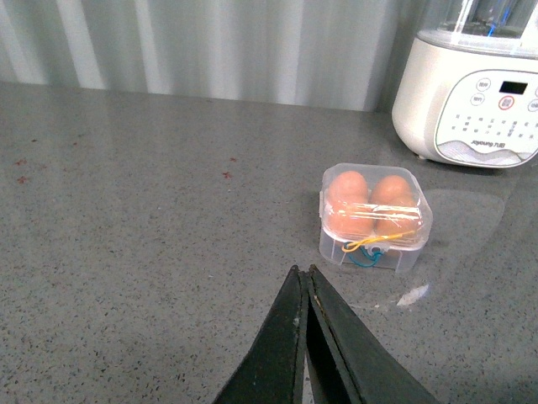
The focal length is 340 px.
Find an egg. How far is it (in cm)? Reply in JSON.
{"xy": [392, 187], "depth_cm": 33.9}
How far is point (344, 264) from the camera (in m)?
0.326
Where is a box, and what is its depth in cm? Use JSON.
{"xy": [376, 216], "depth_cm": 30.1}
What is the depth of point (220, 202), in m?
0.400
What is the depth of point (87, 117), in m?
0.601
